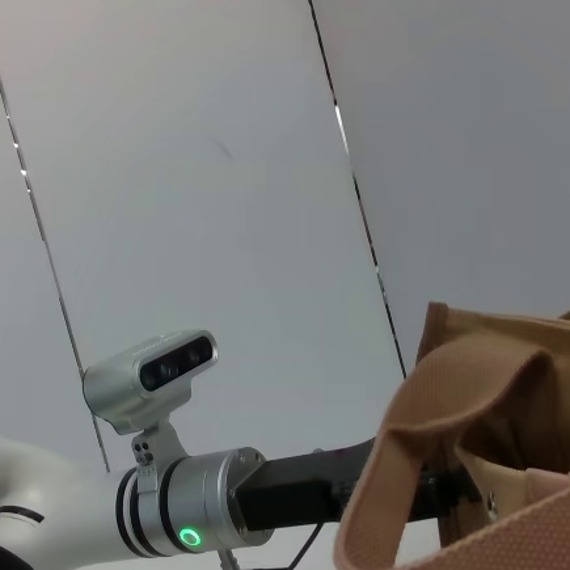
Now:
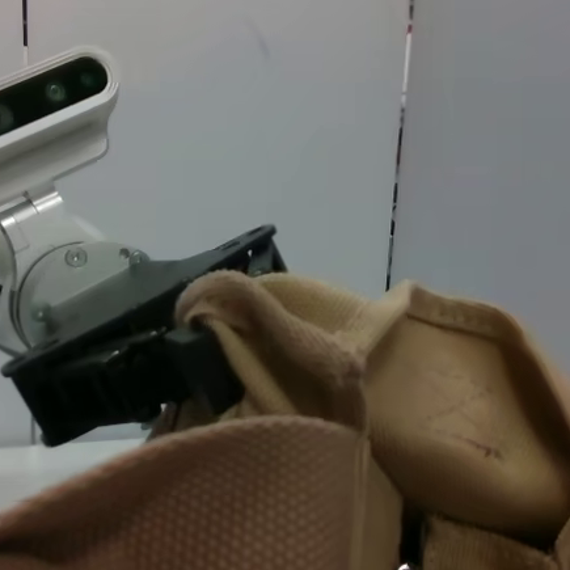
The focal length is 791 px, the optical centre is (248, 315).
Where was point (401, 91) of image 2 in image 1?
[345, 154]
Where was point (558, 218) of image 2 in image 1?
[511, 203]
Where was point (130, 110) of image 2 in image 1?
[134, 235]
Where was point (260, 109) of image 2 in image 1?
[238, 204]
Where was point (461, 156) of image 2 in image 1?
[415, 188]
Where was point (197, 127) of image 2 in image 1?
[191, 233]
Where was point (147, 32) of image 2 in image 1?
[130, 169]
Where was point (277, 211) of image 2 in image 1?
[278, 283]
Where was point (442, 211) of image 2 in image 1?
[415, 238]
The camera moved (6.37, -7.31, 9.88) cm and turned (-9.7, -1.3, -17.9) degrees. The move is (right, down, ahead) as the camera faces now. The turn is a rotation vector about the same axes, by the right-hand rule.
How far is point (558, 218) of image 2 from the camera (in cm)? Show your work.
In image 1: (511, 203)
Lens distortion: small
Without the rotation = (511, 203) rotated by (9.7, 1.3, 17.9) degrees = (583, 157)
Parallax in y = 157 - 218 = -61 px
Pixels from centre = 157 - 315 = -158 px
Depth = (focal length × move down - pixels from centre × move ahead) / parallax = (791 × (-7.31) - (-158) × 9.88) / (-61) = (-5782.21 - (-1561.04)) / (-61) = -4221.17 / (-61) = 69.2 cm
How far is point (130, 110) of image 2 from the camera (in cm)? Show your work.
In image 1: (134, 235)
Lens distortion: small
Without the rotation = (134, 235) rotated by (9.7, 1.3, 17.9) degrees = (201, 69)
Parallax in x = 201 - 130 = 71 px
Pixels from centre = 201 - 248 = -47 px
Depth = (focal length × move right - pixels from centre × move ahead) / parallax = (791 × 6.37 - (-47) × 9.88) / 71 = (5038.67 - (-464.36)) / 71 = 5503.03 / 71 = 77.5 cm
